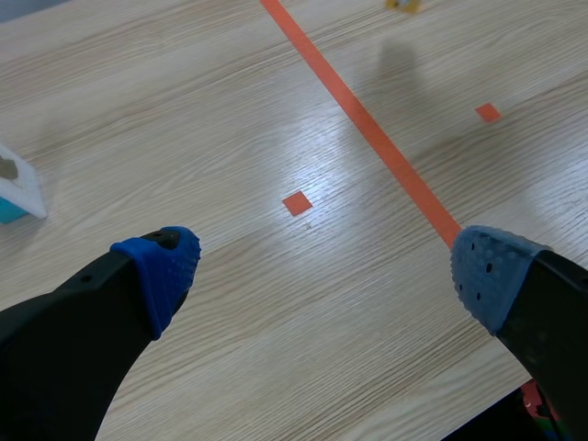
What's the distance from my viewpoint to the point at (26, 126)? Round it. Depth: 15 inches.
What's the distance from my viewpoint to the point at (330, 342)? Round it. Depth: 11 inches.
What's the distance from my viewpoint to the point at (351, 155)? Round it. Depth: 14 inches.
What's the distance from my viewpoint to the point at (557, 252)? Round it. Depth: 12 inches.
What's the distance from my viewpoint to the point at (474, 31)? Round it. Depth: 16 inches.
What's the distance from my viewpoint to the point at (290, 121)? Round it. Depth: 14 inches.
